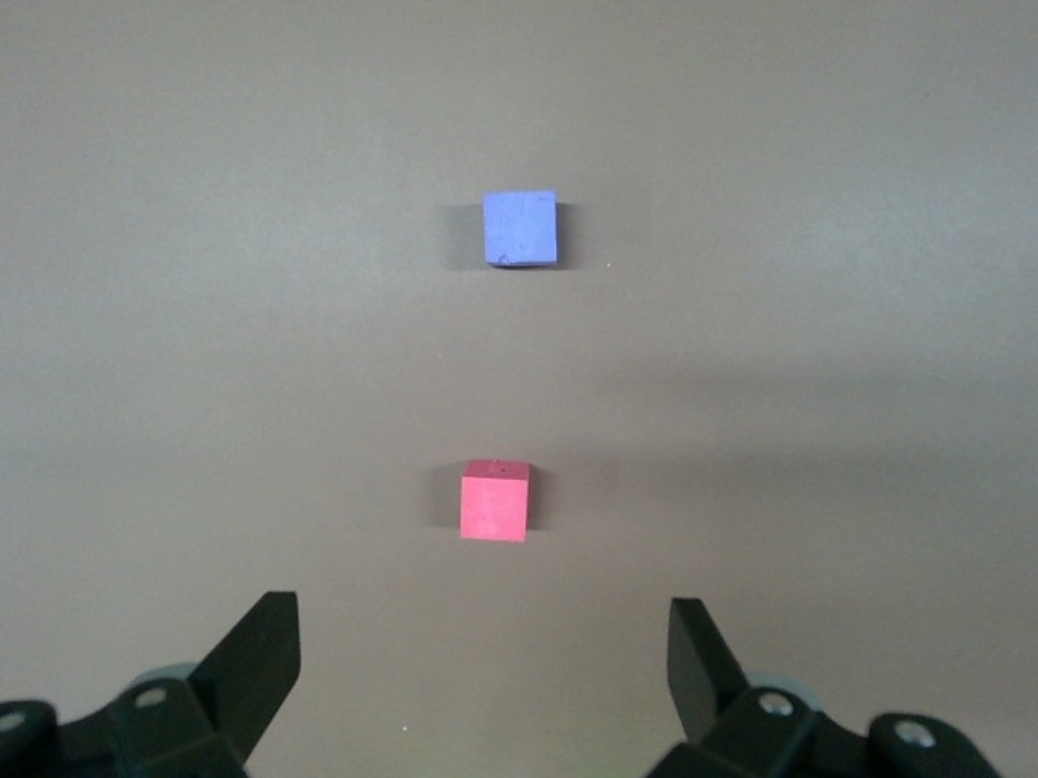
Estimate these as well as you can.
Verify: width of the pinkish-red cube at (493, 503) > 10 centimetres? Answer yes or no.
No
How far from the purple-blue cube at (519, 227) is the pinkish-red cube at (493, 503)? Round it.
About 24 centimetres.
What is the distance between the camera and the pinkish-red cube at (493, 503)? Round it.
Roughly 57 centimetres.
